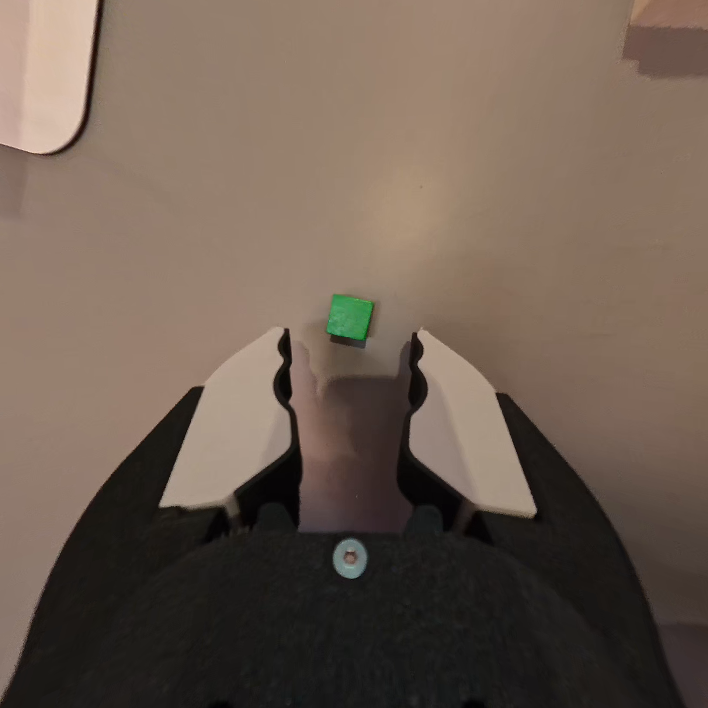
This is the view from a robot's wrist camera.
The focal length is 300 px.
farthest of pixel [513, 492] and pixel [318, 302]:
pixel [318, 302]
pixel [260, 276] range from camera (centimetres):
17
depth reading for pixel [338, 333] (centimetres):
15
